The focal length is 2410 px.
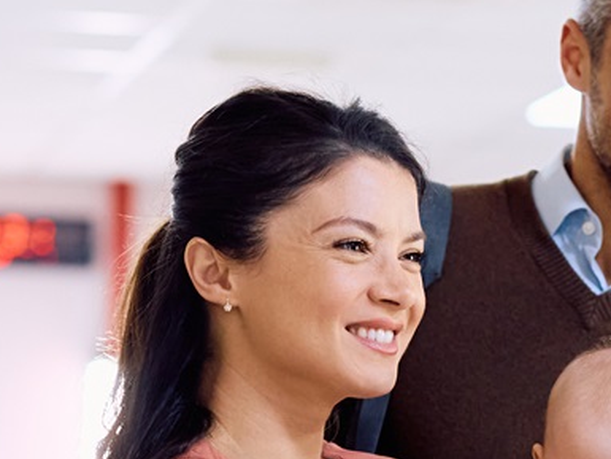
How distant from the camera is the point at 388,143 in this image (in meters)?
2.02

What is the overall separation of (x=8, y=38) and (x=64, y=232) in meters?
2.77

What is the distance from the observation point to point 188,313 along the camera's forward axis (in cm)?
197

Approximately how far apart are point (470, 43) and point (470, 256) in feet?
15.9

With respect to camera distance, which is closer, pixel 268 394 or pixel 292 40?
pixel 268 394

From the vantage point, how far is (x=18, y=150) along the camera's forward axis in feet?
29.8

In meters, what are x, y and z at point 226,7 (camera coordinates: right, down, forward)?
(-0.21, -0.60, 6.58)

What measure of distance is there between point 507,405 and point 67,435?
7.72 metres

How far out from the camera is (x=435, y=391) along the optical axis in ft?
7.14

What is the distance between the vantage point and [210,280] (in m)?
1.96

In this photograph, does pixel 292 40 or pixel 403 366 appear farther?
pixel 292 40

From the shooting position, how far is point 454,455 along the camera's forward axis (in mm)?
2164

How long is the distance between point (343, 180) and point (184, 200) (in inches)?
5.3

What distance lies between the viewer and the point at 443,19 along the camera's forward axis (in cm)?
669

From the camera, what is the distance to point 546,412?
2.14 meters

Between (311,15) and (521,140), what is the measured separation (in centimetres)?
216

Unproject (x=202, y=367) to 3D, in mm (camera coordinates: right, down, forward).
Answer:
(-81, 110, 1960)

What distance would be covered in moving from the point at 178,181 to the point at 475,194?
0.37 meters

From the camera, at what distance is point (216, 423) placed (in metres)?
1.92

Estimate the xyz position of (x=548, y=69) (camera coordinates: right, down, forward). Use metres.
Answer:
(0.74, -0.49, 7.40)
